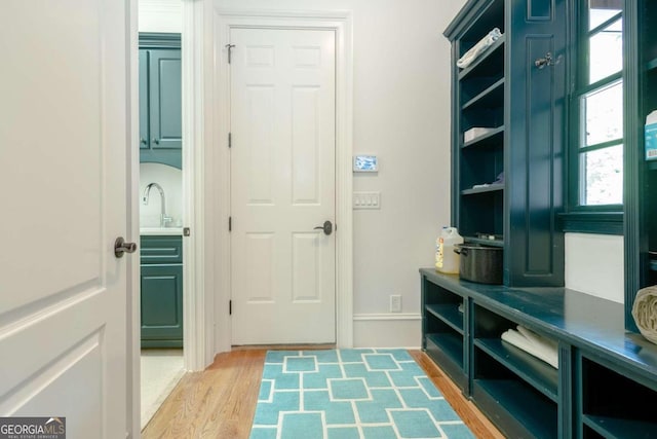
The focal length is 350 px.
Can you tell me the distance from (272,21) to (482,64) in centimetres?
152

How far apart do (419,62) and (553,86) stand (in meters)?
1.06

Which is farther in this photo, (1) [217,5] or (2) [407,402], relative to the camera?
(1) [217,5]

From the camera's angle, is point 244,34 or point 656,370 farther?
point 244,34

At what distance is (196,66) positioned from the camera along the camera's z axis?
2260 millimetres

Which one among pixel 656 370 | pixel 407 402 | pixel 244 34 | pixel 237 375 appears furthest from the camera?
pixel 244 34

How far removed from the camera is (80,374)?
3.18 feet

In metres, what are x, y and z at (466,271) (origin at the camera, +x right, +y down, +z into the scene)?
(0.82, 0.31, 2.07)

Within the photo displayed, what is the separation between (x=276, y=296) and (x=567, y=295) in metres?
1.81

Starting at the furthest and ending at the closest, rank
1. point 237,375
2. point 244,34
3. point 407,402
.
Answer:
point 244,34 → point 237,375 → point 407,402

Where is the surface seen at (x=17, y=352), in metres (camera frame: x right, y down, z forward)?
(-0.65, 0.28, 0.73)

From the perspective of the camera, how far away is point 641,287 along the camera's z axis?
45.1 inches

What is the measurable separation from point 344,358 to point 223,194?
56.6 inches

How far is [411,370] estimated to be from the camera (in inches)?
88.0

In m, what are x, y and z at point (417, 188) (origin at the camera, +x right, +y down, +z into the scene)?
(0.67, -0.23, 2.66)

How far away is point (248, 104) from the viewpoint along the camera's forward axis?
2.59m

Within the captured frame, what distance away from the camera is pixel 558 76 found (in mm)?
1855

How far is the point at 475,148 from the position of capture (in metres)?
2.52

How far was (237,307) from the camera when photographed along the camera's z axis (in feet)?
8.51

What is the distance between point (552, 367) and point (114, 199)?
179cm

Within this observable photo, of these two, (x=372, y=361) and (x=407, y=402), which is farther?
(x=372, y=361)

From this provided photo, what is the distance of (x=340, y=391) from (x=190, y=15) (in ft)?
8.12

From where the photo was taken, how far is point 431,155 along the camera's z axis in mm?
2662
